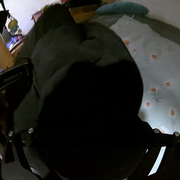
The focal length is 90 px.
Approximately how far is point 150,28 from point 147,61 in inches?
12.98

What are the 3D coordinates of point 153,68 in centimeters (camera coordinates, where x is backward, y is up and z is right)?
(-23.0, 7.5, 22.4)

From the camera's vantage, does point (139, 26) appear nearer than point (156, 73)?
No

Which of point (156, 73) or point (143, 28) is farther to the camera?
point (143, 28)

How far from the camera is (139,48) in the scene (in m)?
0.260

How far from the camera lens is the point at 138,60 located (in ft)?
0.838

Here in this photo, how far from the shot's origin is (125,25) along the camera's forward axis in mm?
318

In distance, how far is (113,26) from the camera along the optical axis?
331 millimetres

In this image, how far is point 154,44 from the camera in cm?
24.8

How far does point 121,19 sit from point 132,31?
155 mm

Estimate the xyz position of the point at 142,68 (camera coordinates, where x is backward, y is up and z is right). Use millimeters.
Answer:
(-248, 75, 180)

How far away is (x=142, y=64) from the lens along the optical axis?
0.248 metres

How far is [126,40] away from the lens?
28.3 centimetres

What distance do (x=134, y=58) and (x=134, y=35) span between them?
0.469 feet

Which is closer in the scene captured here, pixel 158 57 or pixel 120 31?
pixel 158 57

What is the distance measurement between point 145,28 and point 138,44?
0.656 ft

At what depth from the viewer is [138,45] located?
0.265m

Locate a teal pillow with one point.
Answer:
(122, 8)
